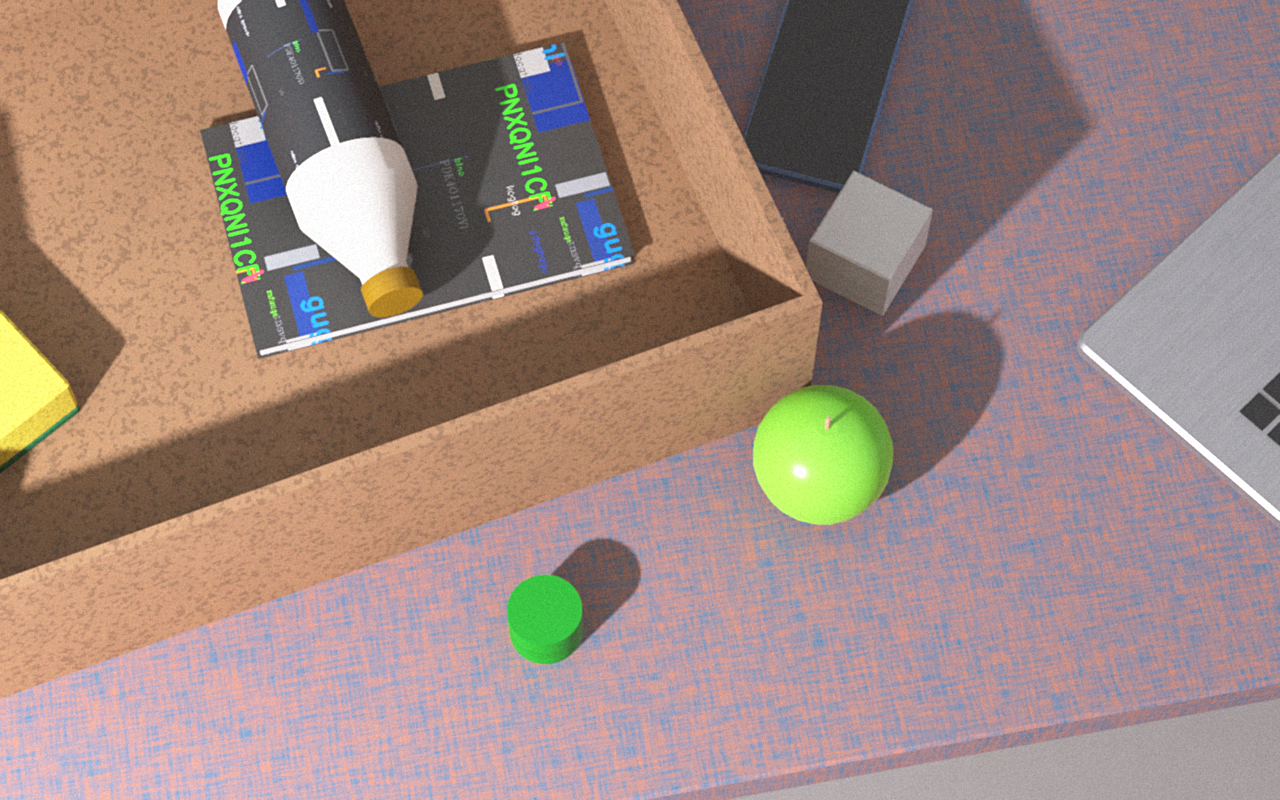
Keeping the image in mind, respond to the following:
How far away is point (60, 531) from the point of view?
1370mm

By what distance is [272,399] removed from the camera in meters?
1.40

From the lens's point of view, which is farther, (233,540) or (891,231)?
(891,231)

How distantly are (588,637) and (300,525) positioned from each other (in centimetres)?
16.4

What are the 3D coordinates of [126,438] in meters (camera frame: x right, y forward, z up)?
(-0.273, 1.393, -0.020)

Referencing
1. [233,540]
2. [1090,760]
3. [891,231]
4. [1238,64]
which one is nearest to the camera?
[233,540]

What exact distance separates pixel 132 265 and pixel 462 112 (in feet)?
0.66

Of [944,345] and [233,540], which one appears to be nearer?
[233,540]

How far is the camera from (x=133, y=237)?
1.45 m

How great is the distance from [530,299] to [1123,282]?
326 mm

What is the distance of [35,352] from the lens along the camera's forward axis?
4.520 feet

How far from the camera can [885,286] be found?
139.9 cm

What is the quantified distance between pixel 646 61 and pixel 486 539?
290 millimetres

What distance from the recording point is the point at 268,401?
1.40 m

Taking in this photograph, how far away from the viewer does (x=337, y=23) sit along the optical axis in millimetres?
1421

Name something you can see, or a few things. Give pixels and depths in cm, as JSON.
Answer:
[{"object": "cylinder", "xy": [545, 619], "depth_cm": 132.2}, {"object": "block", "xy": [868, 242], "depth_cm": 140.1}]

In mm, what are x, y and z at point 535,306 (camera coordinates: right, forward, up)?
(-57, 1428, 51)

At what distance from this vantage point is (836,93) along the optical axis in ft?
4.86
